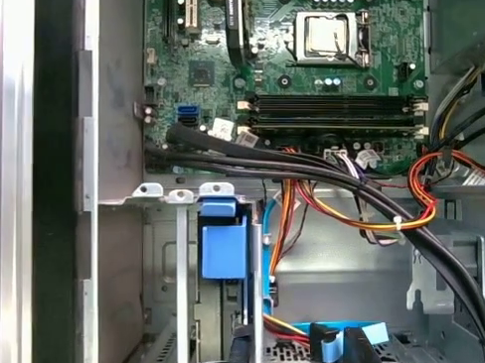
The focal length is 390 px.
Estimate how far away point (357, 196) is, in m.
0.28
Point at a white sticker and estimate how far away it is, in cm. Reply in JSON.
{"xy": [222, 130], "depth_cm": 26.8}
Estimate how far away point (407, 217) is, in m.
0.27
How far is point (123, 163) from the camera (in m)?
0.29
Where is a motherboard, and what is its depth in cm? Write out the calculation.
Location: (281, 45)
Opposite edges: (145, 58), (423, 58)
Span in pixels = 423 - 145 = 278 px
Actual span ≈ 24.2 cm
Distance = focal length * actual span / span in pixels = 390 * 24.2 / 278 = 33.9 cm
